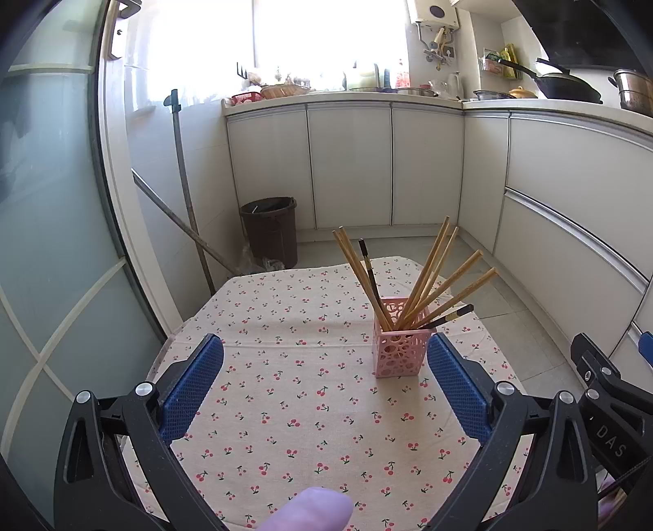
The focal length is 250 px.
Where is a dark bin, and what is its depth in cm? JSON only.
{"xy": [268, 220], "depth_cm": 98.8}
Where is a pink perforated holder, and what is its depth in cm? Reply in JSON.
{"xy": [400, 351], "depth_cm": 31.0}
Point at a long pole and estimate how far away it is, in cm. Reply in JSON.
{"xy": [139, 181], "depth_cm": 43.3}
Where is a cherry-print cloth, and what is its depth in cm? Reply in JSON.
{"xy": [296, 411], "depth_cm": 30.3}
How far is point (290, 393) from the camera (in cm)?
33.0
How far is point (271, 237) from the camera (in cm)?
103.3
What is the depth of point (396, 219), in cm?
129.2
